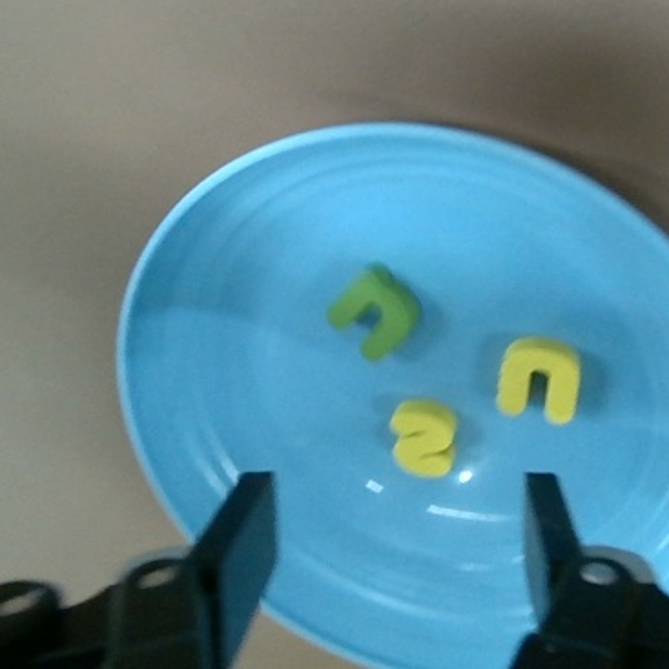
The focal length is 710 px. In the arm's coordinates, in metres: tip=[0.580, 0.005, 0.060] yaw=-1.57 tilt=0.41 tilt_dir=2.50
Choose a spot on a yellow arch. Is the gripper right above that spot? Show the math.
Yellow arch: at (542, 352)
Spot straight below the gripper: (457, 365)
Gap right in the picture ≈ 0.026 m
Gap up in the picture ≈ 0.011 m
Picture right, in the arm's axes = (cos(yaw), sin(yaw)) = (cos(-1.57), sin(-1.57)) = (0.001, -1.000)
Picture up, in the arm's axes = (-sin(yaw), cos(yaw)) = (1.000, 0.001)
Move = gap right · picture right + gap up · picture up = 0.026 · (0.001, -1.000) + 0.011 · (1.000, 0.001) = (0.011, -0.026) m
New position = tip + move = (0.580, 0.005) + (0.011, -0.026) = (0.591, -0.021) m
Distance to move = √(0.011² + (-0.026)²) = 0.028 m
Lined up (within 0.02 m)? 0.028 ≥ 0.02, so no
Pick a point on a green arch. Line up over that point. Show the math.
Green arch: at (376, 307)
Spot straight below the gripper: (457, 365)
Gap right in the picture ≈ -0.024 m
Gap up in the picture ≈ 0.018 m
Picture right, in the arm's axes = (cos(yaw), sin(yaw)) = (cos(-1.57), sin(-1.57)) = (0.001, -1.000)
Picture up, in the arm's axes = (-sin(yaw), cos(yaw)) = (1.000, 0.001)
Move = gap right · picture right + gap up · picture up = -0.024 · (0.001, -1.000) + 0.018 · (1.000, 0.001) = (0.018, 0.024) m
New position = tip + move = (0.580, 0.005) + (0.018, 0.024) = (0.598, 0.029) m
Distance to move = √(0.018² + 0.024²) = 0.030 m
Lined up already (within 0.02 m)? 0.030 ≥ 0.02, so no
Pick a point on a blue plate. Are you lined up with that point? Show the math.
Blue plate: at (219, 268)
Spot straight below the gripper: (457, 365)
Gap right in the picture ≈ -0.072 m
Gap up in the picture ≈ 0.029 m
Picture right, in the arm's axes = (cos(yaw), sin(yaw)) = (cos(-1.57), sin(-1.57)) = (0.001, -1.000)
Picture up, in the arm's axes = (-sin(yaw), cos(yaw)) = (1.000, 0.001)
Move = gap right · picture right + gap up · picture up = -0.072 · (0.001, -1.000) + 0.029 · (1.000, 0.001) = (0.029, 0.072) m
New position = tip + move = (0.580, 0.005) + (0.029, 0.072) = (0.609, 0.077) m
Distance to move = √(0.029² + 0.072²) = 0.078 m
Lined up (within 0.02 m)? 0.078 ≥ 0.02, so no
